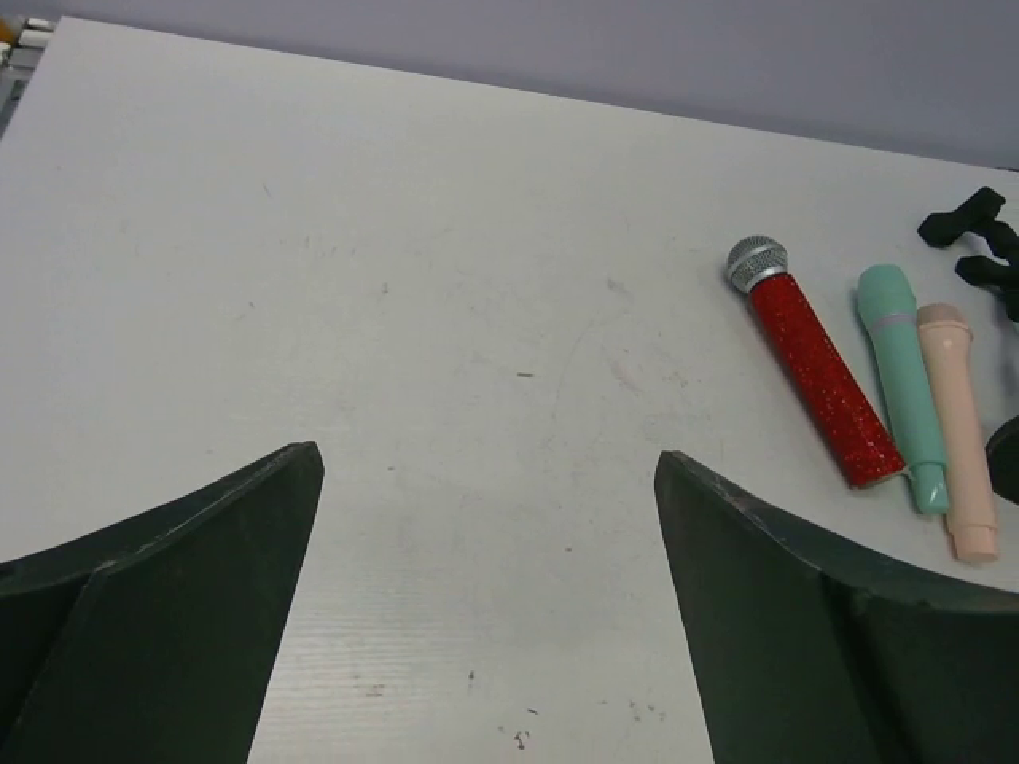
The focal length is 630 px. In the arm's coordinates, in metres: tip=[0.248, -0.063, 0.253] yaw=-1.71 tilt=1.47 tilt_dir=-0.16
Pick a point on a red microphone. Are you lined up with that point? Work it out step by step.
Red microphone: pixel (865, 452)
Going straight down, the gripper lands at: (398, 651)
Error right in the picture ≈ 0.325 m
Error up in the picture ≈ 0.150 m
Picture right, in the arm's axes = (cos(yaw), sin(yaw)) = (cos(-1.71), sin(-1.71)) = (-0.139, -0.990)
Picture up, in the arm's axes = (-sin(yaw), cos(yaw)) = (0.990, -0.139)
Move = error right × picture right + error up × picture up = 0.325 × (-0.139, -0.990) + 0.150 × (0.990, -0.139) = (0.103, -0.343) m
Goal = tip + move = (0.248, -0.063) + (0.103, -0.343) = (0.351, -0.406) m
Distance to move = √(0.103² + (-0.343)²) = 0.358 m
Lined up (within 0.02 m)? 0.358 ≥ 0.02, so no
